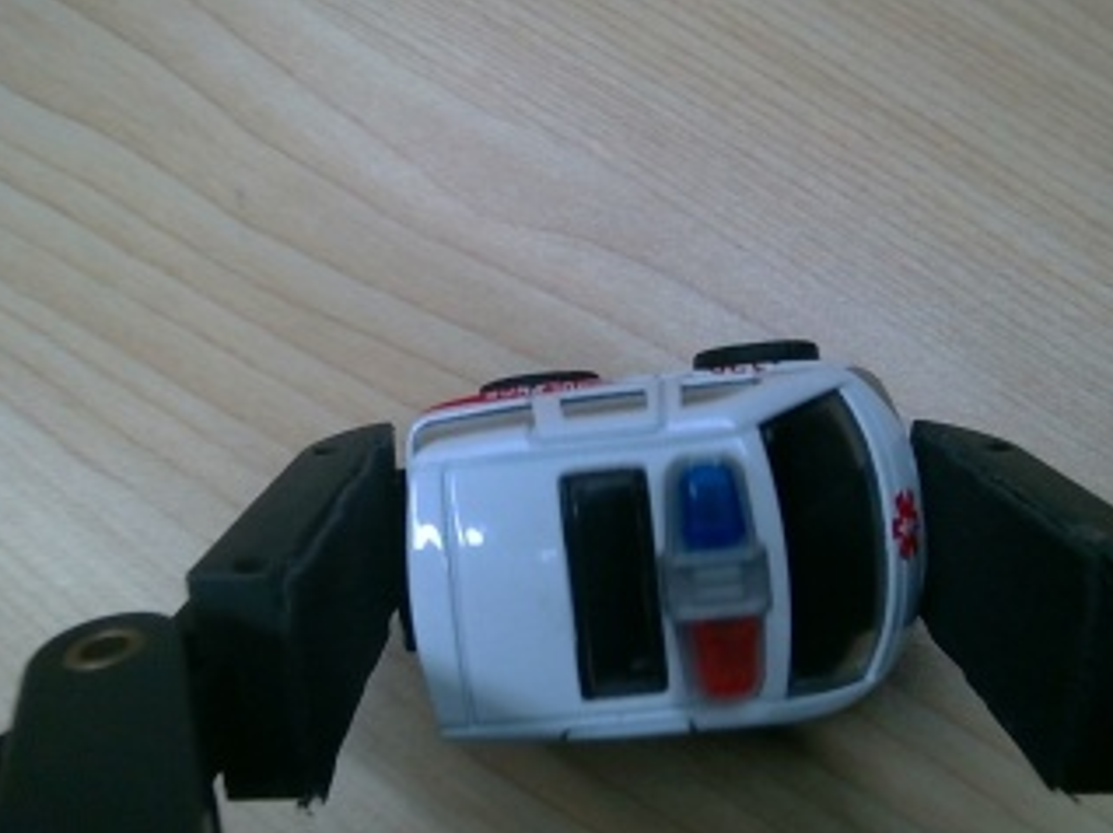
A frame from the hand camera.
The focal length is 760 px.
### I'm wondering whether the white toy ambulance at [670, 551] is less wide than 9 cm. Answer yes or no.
yes

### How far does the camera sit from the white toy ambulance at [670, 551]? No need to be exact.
8 cm

